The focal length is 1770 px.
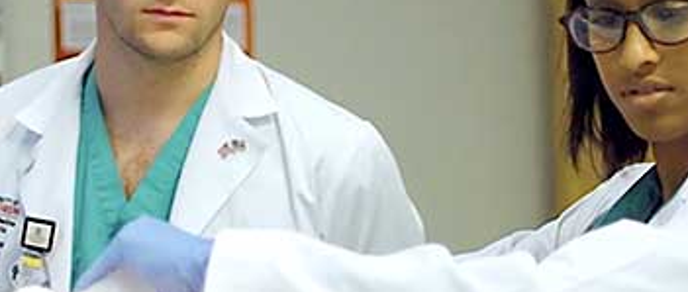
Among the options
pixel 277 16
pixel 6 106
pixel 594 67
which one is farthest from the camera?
pixel 277 16

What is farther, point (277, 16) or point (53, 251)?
point (277, 16)

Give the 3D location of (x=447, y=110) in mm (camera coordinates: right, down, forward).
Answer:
(253, -86, 4385)

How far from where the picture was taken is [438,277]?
149 cm

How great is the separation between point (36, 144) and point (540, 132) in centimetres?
228

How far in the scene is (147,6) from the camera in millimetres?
2245

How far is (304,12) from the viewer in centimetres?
421

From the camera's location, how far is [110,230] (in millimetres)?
2303

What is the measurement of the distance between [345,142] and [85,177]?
350 millimetres

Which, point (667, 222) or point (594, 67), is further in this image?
point (594, 67)

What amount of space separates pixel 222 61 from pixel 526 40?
2.11 metres

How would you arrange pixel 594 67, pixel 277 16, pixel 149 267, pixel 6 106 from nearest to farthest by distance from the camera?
pixel 149 267 → pixel 594 67 → pixel 6 106 → pixel 277 16

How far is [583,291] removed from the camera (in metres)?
1.52

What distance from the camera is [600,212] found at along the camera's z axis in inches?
80.5

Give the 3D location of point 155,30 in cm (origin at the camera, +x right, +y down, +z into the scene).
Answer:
(-24, -15, 225)

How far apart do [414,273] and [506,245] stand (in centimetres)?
69

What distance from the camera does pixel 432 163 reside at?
437 centimetres

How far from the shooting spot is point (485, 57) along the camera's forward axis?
442 cm

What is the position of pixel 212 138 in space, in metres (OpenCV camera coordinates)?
(-0.17, -0.01, 2.34)

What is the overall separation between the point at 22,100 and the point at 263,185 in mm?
397

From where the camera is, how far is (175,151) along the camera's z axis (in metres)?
2.35

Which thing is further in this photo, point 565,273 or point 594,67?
point 594,67

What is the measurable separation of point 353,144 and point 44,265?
0.44 m
